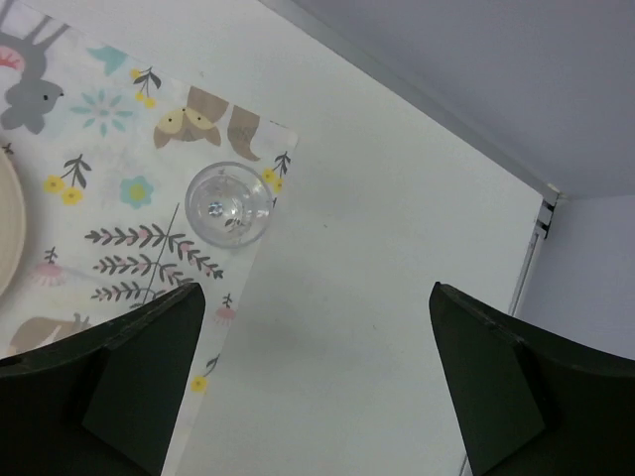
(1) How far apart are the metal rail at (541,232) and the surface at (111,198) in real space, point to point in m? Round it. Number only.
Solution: 0.53
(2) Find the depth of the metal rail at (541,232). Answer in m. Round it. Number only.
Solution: 0.53
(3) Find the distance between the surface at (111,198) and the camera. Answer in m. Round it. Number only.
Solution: 0.32
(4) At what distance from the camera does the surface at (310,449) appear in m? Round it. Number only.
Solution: 0.38
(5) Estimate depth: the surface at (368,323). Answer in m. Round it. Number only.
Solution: 0.41
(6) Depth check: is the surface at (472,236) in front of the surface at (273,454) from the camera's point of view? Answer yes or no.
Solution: no
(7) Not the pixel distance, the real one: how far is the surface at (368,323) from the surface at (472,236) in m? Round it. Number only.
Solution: 0.17
